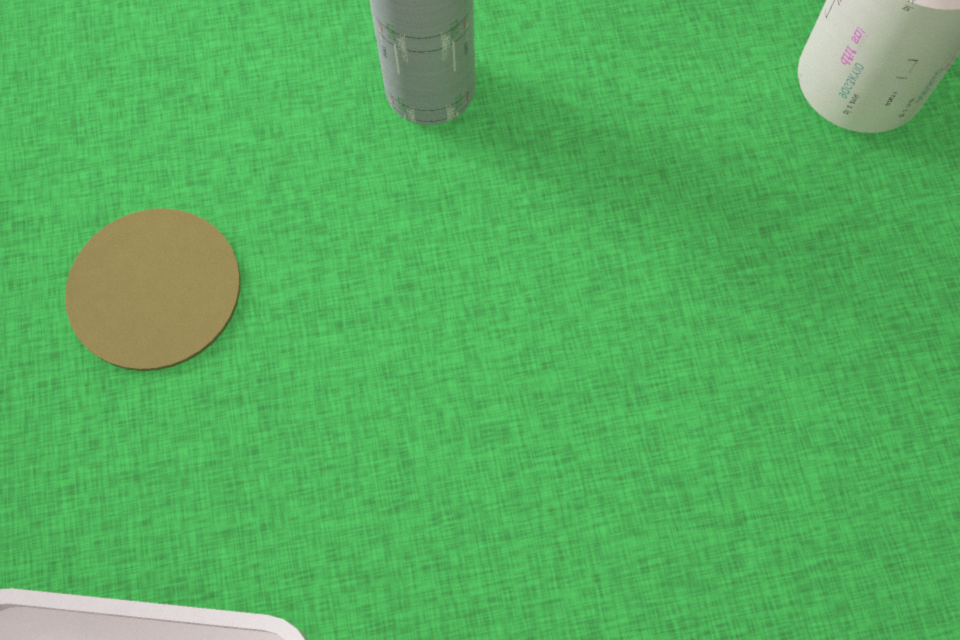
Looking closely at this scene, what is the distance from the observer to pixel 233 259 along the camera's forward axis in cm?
58.4

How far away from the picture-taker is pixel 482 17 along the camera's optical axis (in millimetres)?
644

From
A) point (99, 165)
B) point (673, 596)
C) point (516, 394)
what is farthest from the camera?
point (99, 165)

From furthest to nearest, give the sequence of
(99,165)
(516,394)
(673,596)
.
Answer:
(99,165)
(516,394)
(673,596)

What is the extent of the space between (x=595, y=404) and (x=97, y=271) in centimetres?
28.1

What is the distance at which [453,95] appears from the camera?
592 millimetres

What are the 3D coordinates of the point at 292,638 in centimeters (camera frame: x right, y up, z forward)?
(-8.8, -15.0, 49.9)

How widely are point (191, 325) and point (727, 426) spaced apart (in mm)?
289

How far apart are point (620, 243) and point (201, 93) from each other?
0.858 feet

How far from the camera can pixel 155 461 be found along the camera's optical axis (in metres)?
0.549

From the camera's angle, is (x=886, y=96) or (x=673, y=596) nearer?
(x=673, y=596)

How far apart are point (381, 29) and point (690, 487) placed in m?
0.282

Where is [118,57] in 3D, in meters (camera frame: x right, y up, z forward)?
(-0.216, 0.157, 0.637)

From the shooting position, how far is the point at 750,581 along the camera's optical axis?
0.524 metres

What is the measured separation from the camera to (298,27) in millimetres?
643

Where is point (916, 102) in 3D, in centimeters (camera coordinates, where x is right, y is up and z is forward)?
(24.0, 12.0, 58.4)

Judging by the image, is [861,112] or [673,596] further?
[861,112]

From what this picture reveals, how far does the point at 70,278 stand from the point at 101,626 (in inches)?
7.39

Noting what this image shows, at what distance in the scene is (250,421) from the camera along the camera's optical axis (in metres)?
0.556

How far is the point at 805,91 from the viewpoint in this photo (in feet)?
2.009

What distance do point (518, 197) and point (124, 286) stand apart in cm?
22.3

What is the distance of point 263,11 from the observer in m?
0.647
